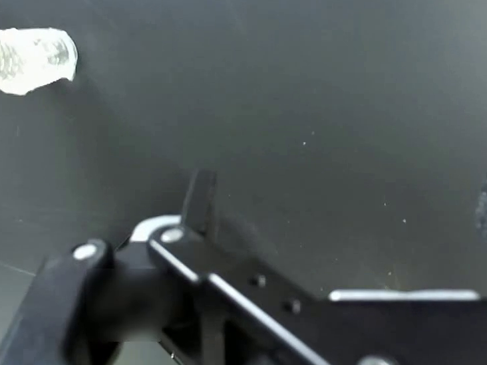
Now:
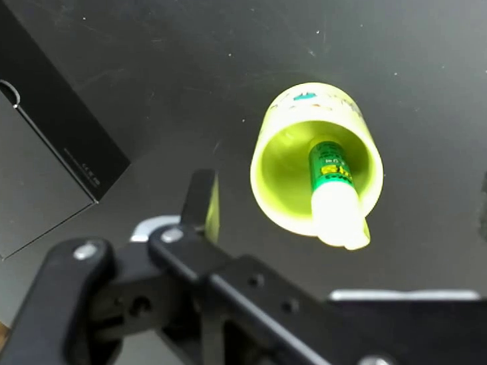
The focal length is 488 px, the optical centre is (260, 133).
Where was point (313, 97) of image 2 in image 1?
hidden
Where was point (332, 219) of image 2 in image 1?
out of view
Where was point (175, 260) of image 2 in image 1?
on the gripper
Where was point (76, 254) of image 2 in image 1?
on the gripper
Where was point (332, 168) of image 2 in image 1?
out of view
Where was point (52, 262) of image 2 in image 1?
on the gripper
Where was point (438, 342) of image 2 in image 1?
on the gripper
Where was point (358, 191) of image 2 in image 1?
out of view
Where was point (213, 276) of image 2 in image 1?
on the gripper
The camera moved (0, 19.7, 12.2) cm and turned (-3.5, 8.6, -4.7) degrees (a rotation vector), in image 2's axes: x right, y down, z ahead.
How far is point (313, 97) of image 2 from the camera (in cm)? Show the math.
Match in image 1: hidden, so can't triangulate
Estimated depth ≈ 34.8 cm
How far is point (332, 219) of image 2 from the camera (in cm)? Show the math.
Match in image 1: out of view, so can't triangulate
Estimated depth ≈ 30.0 cm
